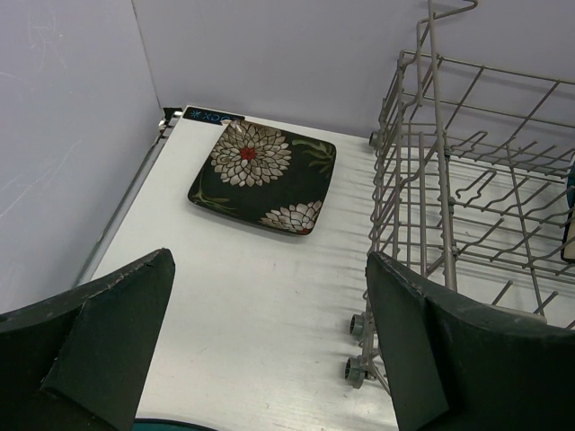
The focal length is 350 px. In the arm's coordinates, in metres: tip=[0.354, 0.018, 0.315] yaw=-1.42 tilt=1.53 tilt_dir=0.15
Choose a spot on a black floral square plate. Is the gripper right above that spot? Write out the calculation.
Black floral square plate: at (264, 175)
Going straight down, the gripper lands at: (251, 395)
Gap right in the image ~ 0.002 m
Gap up in the image ~ 0.314 m
Image right, in the arm's axes = (cos(yaw), sin(yaw)) = (cos(-1.42), sin(-1.42)) = (0.150, -0.989)
Image up, in the arm's axes = (-sin(yaw), cos(yaw)) = (0.989, 0.150)
Move = gap right * image right + gap up * image up = 0.002 * (0.150, -0.989) + 0.314 * (0.989, 0.150) = (0.311, 0.045) m
New position = tip + move = (0.354, 0.018) + (0.311, 0.045) = (0.665, 0.063) m
Distance to move = sqrt(0.311**2 + 0.045**2) = 0.314 m
Lined up (within 0.02 m)? 0.314 >= 0.02, so no
